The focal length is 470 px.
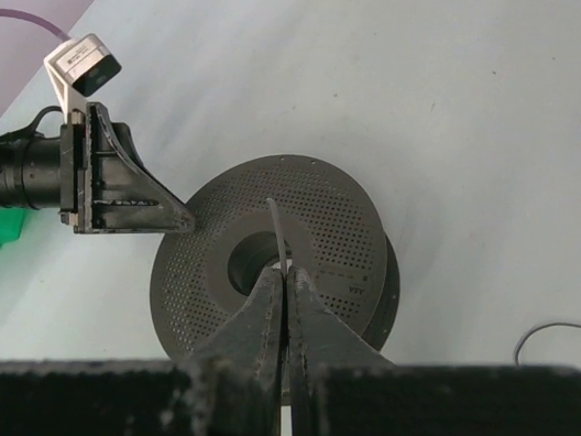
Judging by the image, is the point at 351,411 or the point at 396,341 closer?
the point at 351,411

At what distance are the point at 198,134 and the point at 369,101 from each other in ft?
0.66

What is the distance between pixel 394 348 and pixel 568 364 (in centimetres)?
11.9

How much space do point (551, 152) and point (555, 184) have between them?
3.1 cm

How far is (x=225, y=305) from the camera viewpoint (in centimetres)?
36.3

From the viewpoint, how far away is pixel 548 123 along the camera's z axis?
408 mm

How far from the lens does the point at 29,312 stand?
1.716 ft

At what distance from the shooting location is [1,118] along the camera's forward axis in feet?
2.38

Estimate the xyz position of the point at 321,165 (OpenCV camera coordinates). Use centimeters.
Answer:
(2.6, -4.3, 38.9)

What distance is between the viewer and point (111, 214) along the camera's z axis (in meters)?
0.36

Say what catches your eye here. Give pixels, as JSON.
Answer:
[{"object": "cable", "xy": [278, 231]}]

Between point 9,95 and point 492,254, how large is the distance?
2.608ft

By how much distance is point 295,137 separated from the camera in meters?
0.50

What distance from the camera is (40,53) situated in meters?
0.81

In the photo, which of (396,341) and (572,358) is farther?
(396,341)

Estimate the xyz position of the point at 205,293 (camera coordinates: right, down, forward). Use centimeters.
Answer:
(-6.8, 6.0, 37.4)

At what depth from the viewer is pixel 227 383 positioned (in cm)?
3.6

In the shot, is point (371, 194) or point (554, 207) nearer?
point (554, 207)
